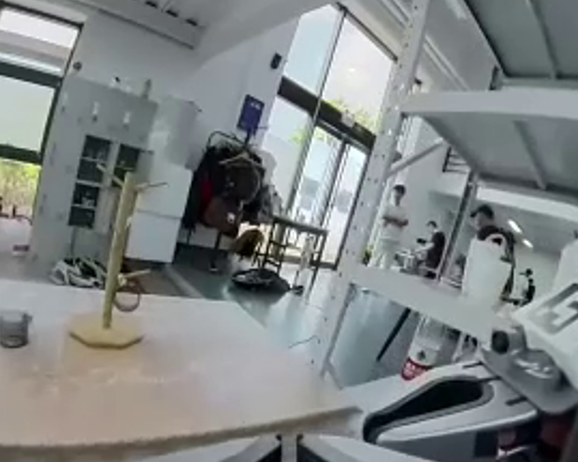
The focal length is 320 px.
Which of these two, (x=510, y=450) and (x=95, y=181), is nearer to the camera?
(x=510, y=450)

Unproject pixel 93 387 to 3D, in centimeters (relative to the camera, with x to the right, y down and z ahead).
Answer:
(-31.6, 24.2, 43.5)

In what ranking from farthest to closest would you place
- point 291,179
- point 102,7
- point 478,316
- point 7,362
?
point 291,179 > point 102,7 > point 478,316 > point 7,362

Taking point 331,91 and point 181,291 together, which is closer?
point 181,291

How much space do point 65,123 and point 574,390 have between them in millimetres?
3481

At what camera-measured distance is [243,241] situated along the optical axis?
412.7 centimetres

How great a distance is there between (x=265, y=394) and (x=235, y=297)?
230.4cm

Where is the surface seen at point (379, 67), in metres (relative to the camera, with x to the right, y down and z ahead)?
(1.690, -3.163, 5.872)

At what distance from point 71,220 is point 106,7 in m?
2.21

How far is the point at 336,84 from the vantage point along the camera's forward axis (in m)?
5.30

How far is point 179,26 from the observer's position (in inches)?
132.69

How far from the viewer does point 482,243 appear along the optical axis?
0.72 m

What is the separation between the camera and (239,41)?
312.3cm

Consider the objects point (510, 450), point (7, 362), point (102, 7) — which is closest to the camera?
point (510, 450)

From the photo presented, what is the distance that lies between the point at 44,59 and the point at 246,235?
3.10m

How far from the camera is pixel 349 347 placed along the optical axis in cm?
232.7

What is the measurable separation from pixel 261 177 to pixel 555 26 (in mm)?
3219

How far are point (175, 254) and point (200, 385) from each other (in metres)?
3.41

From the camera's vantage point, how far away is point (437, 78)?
6426mm

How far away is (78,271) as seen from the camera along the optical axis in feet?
8.23

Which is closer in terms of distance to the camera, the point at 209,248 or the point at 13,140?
the point at 13,140

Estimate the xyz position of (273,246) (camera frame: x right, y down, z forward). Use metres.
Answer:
(-0.203, 0.198, 4.339)

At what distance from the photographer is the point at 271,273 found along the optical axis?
3.58m
